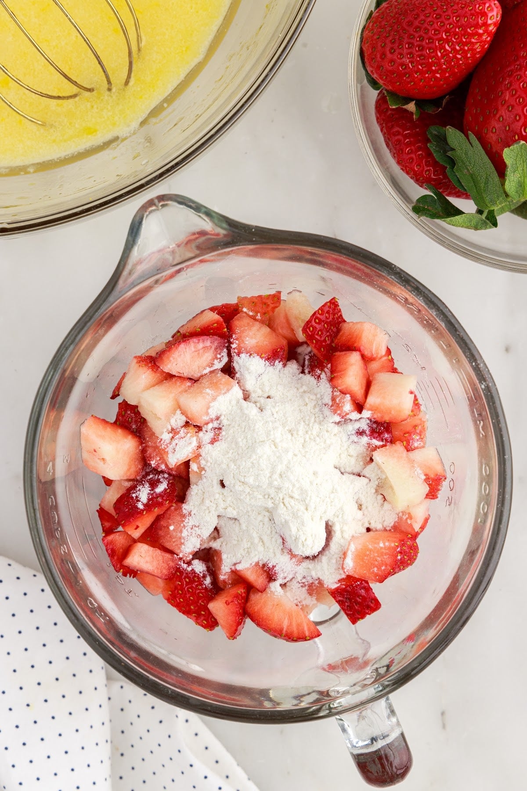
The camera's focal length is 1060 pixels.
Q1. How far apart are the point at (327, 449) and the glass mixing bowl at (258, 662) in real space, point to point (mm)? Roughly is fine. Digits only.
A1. 108

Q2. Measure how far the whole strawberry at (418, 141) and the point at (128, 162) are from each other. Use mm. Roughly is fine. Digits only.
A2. 127

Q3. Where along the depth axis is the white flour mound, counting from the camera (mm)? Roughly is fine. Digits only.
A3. 427

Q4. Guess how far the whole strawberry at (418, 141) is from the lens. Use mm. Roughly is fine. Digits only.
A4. 449

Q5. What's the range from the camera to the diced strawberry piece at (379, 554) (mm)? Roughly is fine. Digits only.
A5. 430

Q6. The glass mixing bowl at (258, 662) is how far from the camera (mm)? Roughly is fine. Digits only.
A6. 470

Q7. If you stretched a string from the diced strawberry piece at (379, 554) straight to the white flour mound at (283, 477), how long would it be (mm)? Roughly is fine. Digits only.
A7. 50

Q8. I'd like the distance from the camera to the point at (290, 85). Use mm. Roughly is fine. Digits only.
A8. 500

